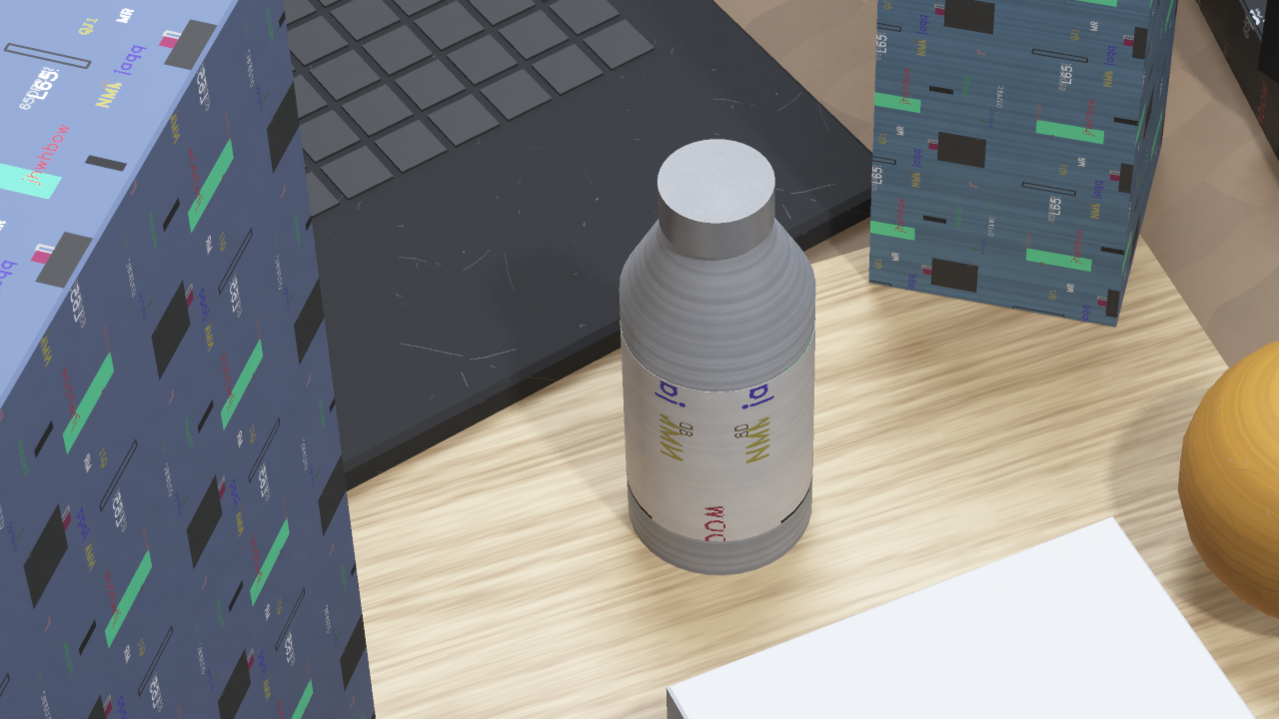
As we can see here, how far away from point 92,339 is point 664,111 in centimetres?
44.1

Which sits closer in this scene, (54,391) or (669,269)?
(54,391)

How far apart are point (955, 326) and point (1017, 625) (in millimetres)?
171

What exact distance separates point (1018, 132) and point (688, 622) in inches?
6.49

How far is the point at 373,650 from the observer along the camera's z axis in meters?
1.017

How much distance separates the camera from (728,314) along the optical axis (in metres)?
0.960

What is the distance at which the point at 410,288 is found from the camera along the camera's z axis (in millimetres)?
1091

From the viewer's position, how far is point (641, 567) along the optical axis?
3.392 feet

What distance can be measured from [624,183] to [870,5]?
0.119 m

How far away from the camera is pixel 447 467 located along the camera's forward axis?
1060 millimetres

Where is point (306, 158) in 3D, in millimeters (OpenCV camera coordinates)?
(-101, -61, 1128)

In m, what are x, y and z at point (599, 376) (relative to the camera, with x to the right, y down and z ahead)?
(-0.012, 0.005, 1.081)

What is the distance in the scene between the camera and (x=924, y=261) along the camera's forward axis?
3.573 feet

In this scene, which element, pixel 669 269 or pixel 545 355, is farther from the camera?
pixel 545 355

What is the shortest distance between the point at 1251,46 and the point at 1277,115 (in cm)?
2.5

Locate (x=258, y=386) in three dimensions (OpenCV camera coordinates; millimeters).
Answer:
(-83, 6, 817)

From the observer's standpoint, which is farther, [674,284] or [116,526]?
[674,284]

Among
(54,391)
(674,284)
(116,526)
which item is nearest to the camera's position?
(54,391)

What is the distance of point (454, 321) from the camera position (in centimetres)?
108.2

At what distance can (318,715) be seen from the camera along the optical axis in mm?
916

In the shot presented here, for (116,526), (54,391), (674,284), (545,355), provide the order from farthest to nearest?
(545,355), (674,284), (116,526), (54,391)

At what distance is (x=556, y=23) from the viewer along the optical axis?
1.164 m

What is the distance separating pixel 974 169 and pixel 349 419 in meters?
0.190
